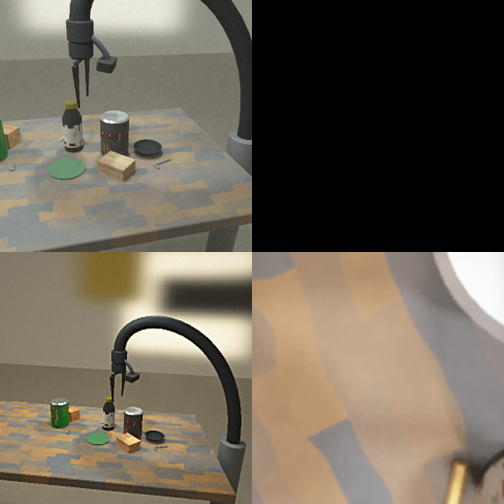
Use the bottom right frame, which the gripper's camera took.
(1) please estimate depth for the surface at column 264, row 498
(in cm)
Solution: Roughly 26.2 cm.
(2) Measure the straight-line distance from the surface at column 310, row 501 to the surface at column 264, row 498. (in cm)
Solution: Roughly 3.0 cm.
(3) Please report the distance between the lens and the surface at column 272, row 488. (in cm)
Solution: Roughly 25.9 cm.
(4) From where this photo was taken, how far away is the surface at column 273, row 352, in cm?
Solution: Roughly 24.6 cm.
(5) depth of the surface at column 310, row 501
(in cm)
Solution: Roughly 25.4 cm.
